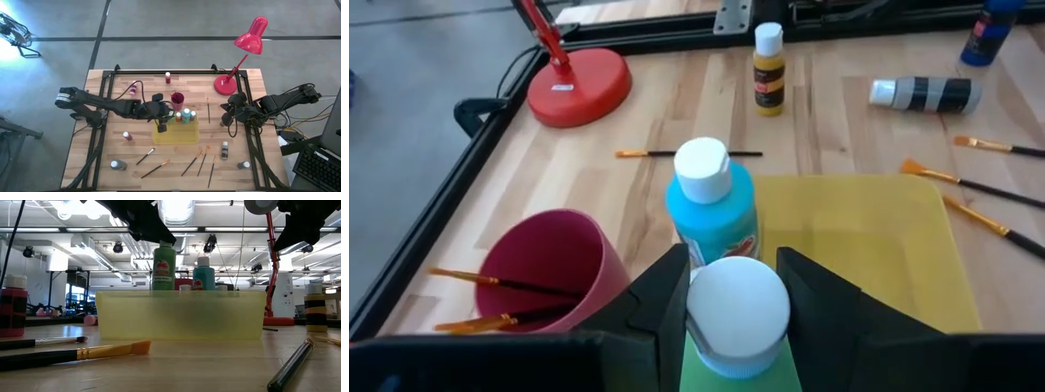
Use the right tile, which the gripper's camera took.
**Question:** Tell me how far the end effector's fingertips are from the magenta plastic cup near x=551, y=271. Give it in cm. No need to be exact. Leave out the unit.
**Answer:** 17

